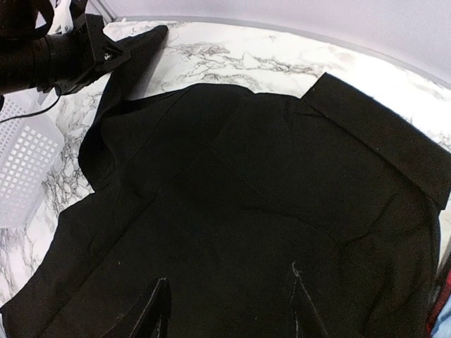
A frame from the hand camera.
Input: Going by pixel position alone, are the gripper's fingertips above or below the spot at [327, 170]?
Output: Below
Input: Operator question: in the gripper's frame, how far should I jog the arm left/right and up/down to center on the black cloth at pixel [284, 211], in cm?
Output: Right by 5.6 centimeters / down by 3.8 centimeters
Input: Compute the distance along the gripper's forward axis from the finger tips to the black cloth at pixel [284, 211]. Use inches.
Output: About 4.2 inches
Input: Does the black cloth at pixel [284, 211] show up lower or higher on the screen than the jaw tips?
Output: Higher
